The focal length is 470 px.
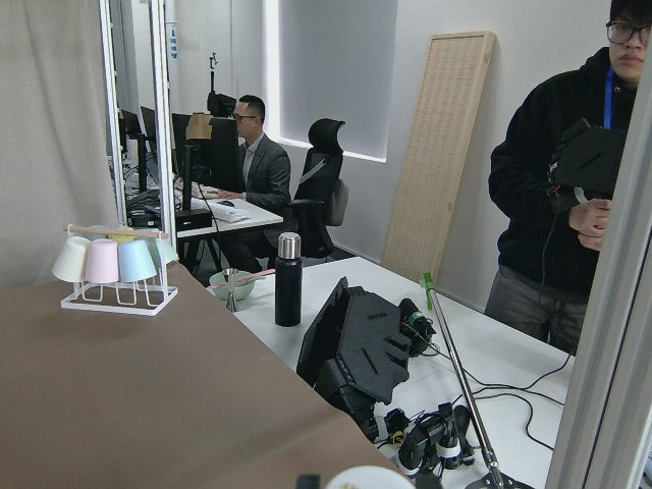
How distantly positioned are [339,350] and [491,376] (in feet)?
1.383

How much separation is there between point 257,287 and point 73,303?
0.530m

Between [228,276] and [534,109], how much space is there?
0.922 meters

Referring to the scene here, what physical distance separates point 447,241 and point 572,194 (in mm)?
1893

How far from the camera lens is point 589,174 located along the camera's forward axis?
37.46 inches

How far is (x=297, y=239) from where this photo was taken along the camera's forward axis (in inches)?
47.30

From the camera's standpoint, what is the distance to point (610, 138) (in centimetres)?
90.9

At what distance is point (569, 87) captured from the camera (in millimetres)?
1156

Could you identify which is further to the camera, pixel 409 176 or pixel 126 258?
pixel 409 176

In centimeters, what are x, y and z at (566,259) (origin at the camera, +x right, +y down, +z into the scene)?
(61.9, 4.2, 121.6)

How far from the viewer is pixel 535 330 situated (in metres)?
1.337

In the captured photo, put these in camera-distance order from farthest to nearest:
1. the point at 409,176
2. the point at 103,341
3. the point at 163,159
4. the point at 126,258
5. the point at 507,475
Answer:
1. the point at 409,176
2. the point at 163,159
3. the point at 126,258
4. the point at 103,341
5. the point at 507,475

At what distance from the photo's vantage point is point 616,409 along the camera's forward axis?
1.226ft

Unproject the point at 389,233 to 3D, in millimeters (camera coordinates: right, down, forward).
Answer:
(399, -59, 3012)

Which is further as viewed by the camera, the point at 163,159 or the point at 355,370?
the point at 163,159

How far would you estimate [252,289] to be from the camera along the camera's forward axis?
54.88 inches

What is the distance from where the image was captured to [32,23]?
153.3cm

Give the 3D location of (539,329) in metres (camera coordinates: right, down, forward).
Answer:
(0.601, 0.245, 1.333)

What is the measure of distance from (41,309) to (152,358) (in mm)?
370

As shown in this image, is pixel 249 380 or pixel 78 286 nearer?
pixel 249 380

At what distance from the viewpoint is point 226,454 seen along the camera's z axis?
67.0 cm

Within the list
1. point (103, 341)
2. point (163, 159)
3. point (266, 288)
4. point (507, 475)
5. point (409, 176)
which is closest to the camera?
point (507, 475)

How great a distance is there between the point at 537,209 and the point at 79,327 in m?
1.085
